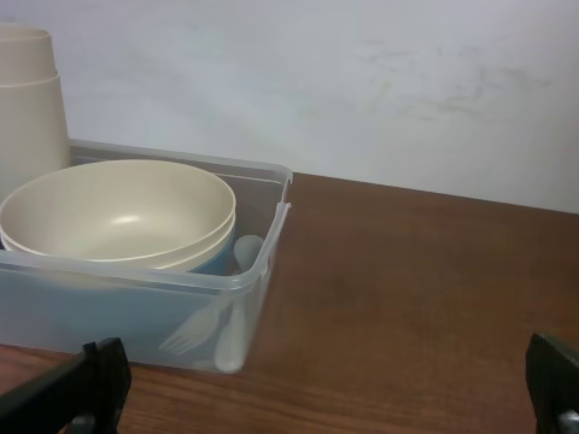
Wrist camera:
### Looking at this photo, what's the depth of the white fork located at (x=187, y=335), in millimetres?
269

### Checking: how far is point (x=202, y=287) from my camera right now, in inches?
9.3

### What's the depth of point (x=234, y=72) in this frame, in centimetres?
59.1

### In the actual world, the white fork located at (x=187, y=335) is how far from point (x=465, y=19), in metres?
0.503

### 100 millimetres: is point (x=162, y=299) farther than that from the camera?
yes

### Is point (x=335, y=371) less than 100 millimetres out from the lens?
no

